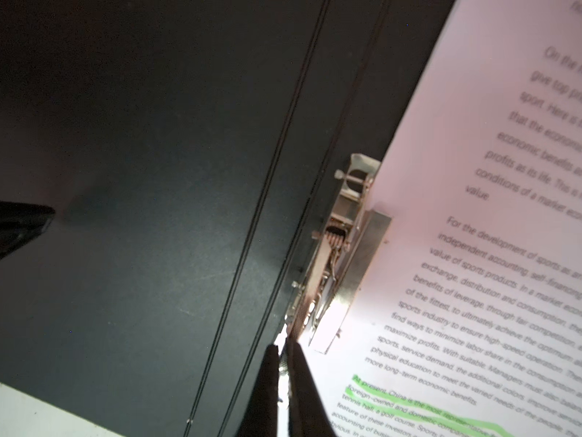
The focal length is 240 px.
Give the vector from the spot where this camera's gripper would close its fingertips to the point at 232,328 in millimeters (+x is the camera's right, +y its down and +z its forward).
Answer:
(-25, 3, 32)

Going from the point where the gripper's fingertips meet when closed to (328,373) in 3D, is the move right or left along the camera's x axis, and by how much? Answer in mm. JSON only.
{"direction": "right", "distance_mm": 24}

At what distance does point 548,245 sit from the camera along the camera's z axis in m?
0.102

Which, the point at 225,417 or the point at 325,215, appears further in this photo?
the point at 225,417

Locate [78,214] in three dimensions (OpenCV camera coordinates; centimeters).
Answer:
(-10.4, -0.2, 11.6)

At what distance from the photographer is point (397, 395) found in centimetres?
12.8

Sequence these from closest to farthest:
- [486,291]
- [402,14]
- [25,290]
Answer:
[402,14] → [486,291] → [25,290]

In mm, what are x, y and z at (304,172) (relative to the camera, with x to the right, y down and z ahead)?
(5, -18, 102)

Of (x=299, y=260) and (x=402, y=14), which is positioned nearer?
(x=402, y=14)

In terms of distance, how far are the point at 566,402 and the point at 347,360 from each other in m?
0.102

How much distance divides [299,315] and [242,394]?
2.52 inches

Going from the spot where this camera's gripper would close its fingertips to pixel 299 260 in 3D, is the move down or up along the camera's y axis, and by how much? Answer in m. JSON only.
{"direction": "up", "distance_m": 0.032}

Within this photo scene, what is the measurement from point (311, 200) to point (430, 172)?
4.8 centimetres

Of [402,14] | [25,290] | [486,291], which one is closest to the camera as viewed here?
[402,14]

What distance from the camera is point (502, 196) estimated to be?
9.8 centimetres

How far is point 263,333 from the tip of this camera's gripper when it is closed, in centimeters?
3.3

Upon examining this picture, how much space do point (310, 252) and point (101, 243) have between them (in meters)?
0.104

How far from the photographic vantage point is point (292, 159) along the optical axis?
10.1 centimetres

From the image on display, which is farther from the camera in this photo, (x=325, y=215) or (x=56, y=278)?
(x=56, y=278)

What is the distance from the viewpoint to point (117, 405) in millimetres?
149

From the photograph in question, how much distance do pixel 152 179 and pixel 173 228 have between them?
2.3 centimetres

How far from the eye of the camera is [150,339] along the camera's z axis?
0.436 feet

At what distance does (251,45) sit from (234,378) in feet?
0.496

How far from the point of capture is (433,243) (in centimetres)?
10.5

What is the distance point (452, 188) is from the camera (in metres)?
0.099

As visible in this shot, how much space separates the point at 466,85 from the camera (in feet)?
0.292

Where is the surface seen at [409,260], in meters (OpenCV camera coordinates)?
(0.051, 0.017, 0.108)
